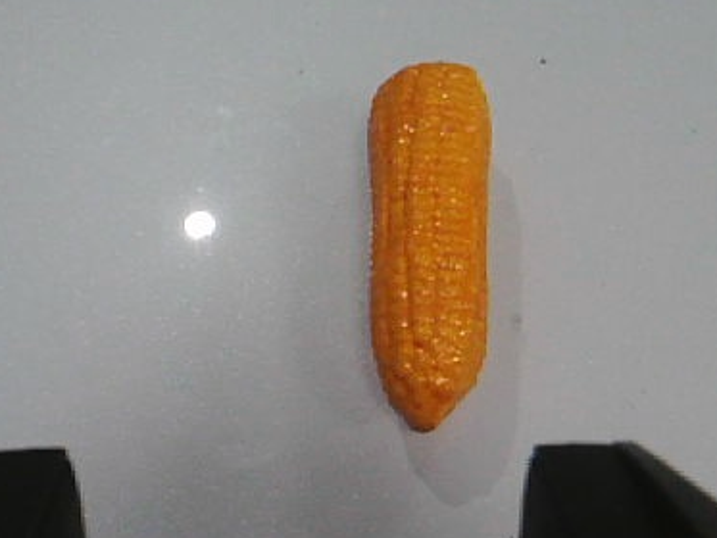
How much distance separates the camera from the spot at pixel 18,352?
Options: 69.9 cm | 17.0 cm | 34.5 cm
34.5 cm
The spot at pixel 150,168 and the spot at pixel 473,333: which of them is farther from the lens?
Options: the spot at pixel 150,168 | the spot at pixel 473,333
the spot at pixel 150,168
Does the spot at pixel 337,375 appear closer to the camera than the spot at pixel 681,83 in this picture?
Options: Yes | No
Yes
